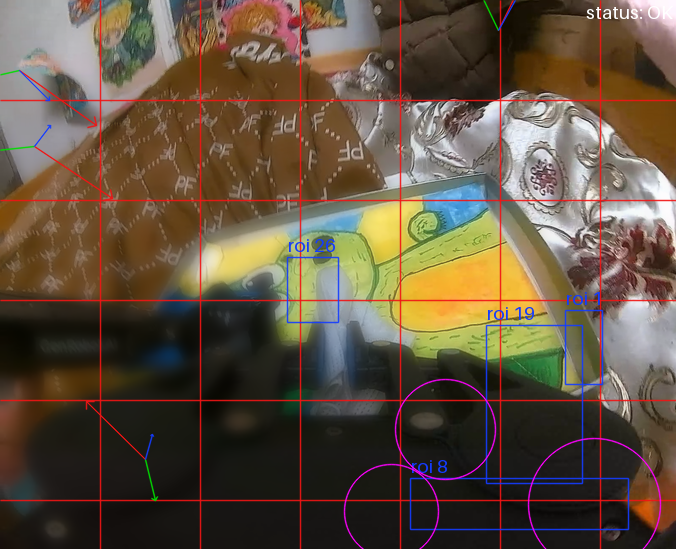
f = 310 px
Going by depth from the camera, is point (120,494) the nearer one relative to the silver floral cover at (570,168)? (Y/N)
Y
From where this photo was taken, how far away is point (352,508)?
Estimated at 0.037 m.
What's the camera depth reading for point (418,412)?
It's 0.062 m away.
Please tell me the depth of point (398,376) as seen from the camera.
Approximately 0.083 m.
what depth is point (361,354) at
The depth is 0.111 m.
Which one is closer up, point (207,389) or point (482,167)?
Point (207,389) is closest.
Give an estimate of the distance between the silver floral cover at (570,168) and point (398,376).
My estimate is 0.312 m.
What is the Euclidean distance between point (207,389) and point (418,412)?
About 0.051 m apart.
